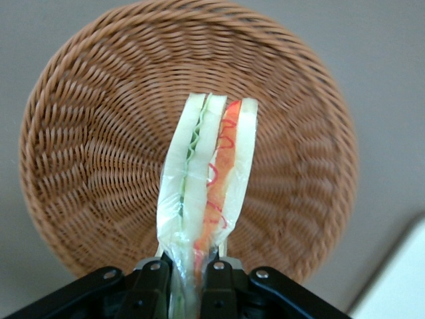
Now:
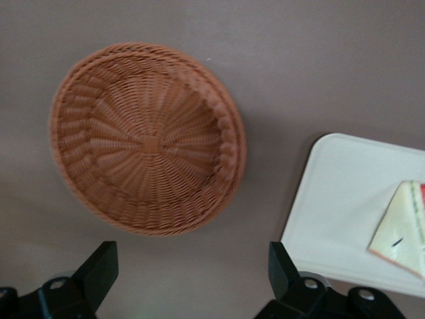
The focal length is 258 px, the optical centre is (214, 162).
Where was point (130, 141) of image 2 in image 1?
[153, 158]
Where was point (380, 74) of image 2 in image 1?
out of view
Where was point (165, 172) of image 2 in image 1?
hidden
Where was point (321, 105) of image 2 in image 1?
out of view
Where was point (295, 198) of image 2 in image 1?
[365, 289]
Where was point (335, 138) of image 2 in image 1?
out of view
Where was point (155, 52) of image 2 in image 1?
[257, 29]
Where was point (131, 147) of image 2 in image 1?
[152, 167]
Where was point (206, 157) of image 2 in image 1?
[265, 208]
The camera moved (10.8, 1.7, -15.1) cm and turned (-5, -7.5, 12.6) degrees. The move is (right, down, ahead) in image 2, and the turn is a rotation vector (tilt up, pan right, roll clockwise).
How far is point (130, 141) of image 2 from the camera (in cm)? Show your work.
Match in image 1: (153, 158)
Lens distortion: small
With the camera's turn undone = (153, 158) rotated by (5, 7.5, -12.6) degrees = (186, 145)
Disparity in x = 186 - 130 = 56 px
Pixels from centre = 186 - 214 = -28 px
Depth = (focal length * move right - pixels from centre * move ahead) / disparity = (258 * 10.8 - (-28) * (-15.1)) / 56 = (2786.4 - 422.8) / 56 = 2363.6 / 56 = 42.2 cm
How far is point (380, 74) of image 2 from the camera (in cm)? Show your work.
Match in image 1: out of view, so can't triangulate
Estimated depth ≈ 37.2 cm
